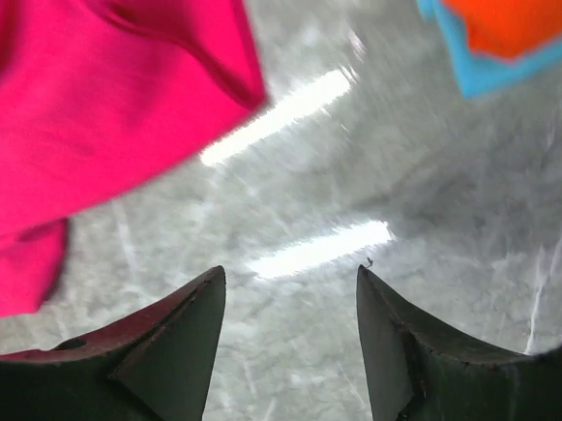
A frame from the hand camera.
Which way is the fabric @ 106,89, left or right of the gripper jaws?
Answer:
Left, judging by the image.
left or right for the cloth @ 504,29
Answer:
Easy: right.
Along the approach direction, how far must the gripper still advance to reach the cloth @ 504,29?
Answer:
About 2.8 cm along the axis.
After going 19 cm forward, am I still short of the fabric @ 106,89?
Answer:
no
